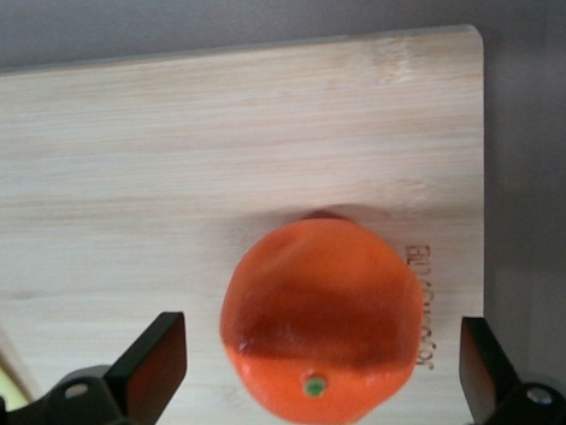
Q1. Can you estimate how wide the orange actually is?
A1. 2.8 inches

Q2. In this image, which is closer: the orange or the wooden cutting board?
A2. The orange

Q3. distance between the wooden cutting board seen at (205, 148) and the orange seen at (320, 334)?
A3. 3.5 inches

